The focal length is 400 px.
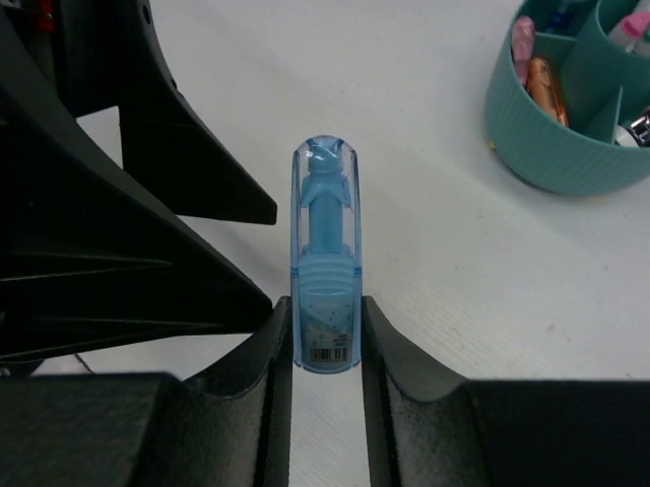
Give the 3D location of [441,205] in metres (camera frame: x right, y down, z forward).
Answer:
(0.091, -0.037, 0.336)

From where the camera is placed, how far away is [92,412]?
32 mm

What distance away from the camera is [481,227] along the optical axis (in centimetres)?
32.7

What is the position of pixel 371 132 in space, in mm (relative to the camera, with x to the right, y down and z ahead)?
(35, -106, 362)

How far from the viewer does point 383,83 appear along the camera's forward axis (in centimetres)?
37.5

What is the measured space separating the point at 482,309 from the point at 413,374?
25.0cm

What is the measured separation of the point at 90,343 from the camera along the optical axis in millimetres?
114

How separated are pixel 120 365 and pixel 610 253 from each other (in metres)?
0.406

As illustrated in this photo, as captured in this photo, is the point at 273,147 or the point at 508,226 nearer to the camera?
the point at 508,226

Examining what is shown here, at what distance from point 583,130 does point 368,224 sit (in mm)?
172

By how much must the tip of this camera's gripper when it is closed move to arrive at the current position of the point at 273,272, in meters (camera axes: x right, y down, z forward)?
(-0.048, 0.001, 0.187)

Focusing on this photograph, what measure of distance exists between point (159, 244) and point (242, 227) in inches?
9.70

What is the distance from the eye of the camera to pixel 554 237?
1.045ft

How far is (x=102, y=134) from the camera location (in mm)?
394

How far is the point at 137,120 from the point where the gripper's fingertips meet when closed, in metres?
0.123

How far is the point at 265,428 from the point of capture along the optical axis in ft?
0.238

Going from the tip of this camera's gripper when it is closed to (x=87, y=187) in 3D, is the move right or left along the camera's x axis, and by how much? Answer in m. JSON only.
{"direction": "left", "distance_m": 0.058}

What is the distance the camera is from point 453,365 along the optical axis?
301mm

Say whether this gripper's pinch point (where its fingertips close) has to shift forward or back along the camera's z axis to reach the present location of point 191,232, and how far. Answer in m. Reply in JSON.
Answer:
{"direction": "back", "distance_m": 0.035}

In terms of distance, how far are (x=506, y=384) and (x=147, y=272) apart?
100 millimetres

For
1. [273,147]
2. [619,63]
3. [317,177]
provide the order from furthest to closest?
[273,147]
[619,63]
[317,177]

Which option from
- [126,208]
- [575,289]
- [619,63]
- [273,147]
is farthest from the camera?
[273,147]

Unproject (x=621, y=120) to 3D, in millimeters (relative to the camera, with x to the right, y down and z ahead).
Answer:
(192, -86, 263)

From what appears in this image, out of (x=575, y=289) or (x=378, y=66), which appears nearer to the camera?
(x=575, y=289)

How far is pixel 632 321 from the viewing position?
0.969 ft

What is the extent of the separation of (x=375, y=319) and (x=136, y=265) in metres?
0.070

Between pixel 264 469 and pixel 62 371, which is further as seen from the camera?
pixel 62 371
